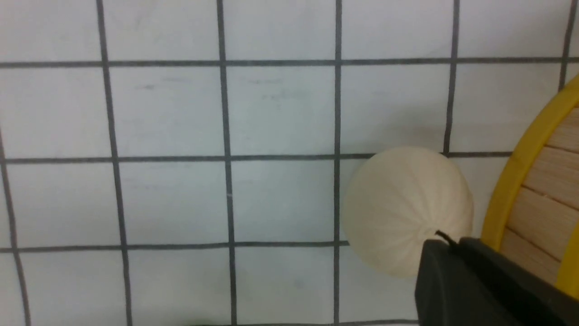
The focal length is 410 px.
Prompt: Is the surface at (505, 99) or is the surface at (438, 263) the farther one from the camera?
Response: surface at (505, 99)

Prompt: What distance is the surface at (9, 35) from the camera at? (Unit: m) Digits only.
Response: 0.167

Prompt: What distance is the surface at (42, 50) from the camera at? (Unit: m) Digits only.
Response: 0.168

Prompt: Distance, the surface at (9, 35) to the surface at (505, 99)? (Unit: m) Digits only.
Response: 0.208

